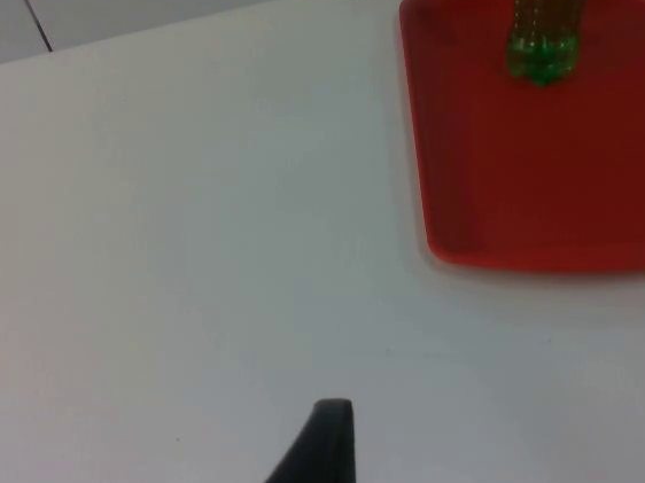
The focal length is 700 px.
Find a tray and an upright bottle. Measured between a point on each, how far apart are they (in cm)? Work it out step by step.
Tray: at (597, 182), depth: about 53.6 cm
Upright bottle: at (546, 23), depth: about 56.9 cm
Difference in the image plane: about 13.5 cm
Depth difference = 56.9 - 53.6 = 3.3 cm
Total distance = sqrt(difference in the image plane^2 + depth difference^2) = sqrt(13.5^2 + 3.3^2) = 13.9 cm
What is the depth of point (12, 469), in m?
0.417
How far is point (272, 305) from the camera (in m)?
0.483
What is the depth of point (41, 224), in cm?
54.5
